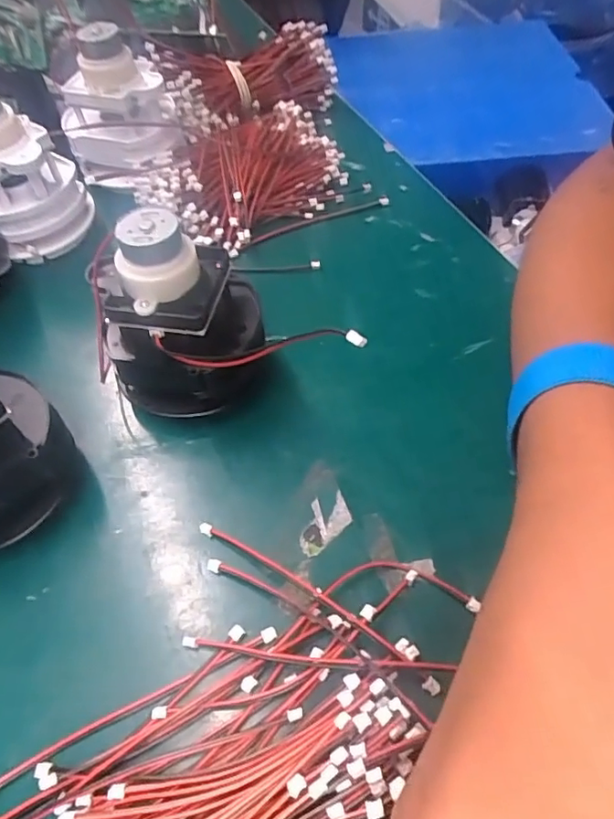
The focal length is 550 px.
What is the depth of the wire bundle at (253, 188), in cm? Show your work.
Opposite edges: (138, 204), (311, 115)
True size ≈ 12.0 cm
Size in pixels = sqrt((311 - 138)^2 + (204 - 115)^2) = 195 px
Depth = focal length * true size / size in pixels = 550 * 12.0 / 195 = 33.8 cm
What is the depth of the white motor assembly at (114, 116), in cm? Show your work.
Opposite edges: (79, 28), (142, 170)
True size ≈ 9.0 cm
Size in pixels = sqrt((142 - 79)^2 + (170 - 28)^2) = 155 px
Depth = focal length * true size / size in pixels = 550 * 9.0 / 155 = 31.9 cm
